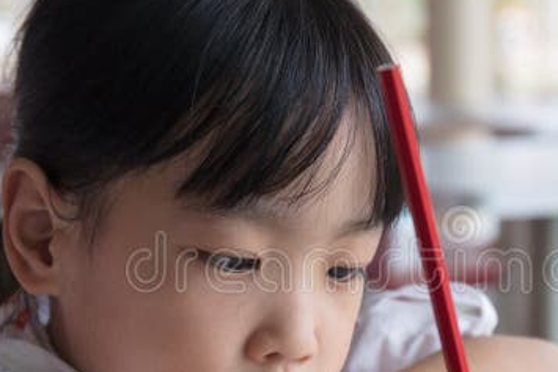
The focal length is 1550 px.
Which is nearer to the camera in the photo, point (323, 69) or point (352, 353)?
point (323, 69)

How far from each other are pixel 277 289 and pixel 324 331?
5 centimetres

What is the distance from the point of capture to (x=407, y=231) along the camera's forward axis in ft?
4.36

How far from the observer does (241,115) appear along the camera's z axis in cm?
81

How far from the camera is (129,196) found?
0.82 metres

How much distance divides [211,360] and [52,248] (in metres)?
0.12

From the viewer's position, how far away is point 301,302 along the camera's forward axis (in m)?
0.78

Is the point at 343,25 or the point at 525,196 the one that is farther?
the point at 525,196

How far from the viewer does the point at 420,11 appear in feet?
34.2

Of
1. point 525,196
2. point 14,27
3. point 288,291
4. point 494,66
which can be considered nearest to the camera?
point 288,291

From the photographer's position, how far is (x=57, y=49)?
2.90 feet

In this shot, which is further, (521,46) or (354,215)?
(521,46)

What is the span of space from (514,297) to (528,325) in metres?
0.11

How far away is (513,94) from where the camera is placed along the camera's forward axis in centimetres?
1045

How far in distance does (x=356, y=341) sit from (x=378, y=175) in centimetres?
27

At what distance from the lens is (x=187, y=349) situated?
79 cm

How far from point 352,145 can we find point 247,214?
0.08 meters

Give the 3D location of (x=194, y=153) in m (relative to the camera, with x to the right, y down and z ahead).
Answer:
(-0.04, -0.02, 0.80)

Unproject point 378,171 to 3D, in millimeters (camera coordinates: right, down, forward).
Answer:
(54, -8, 852)

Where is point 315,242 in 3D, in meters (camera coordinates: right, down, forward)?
(0.02, 0.03, 0.80)

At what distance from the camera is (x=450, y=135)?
4.21 metres

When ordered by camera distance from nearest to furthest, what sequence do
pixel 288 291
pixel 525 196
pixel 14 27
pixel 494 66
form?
1. pixel 288 291
2. pixel 14 27
3. pixel 525 196
4. pixel 494 66

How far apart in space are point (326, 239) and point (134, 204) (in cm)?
10
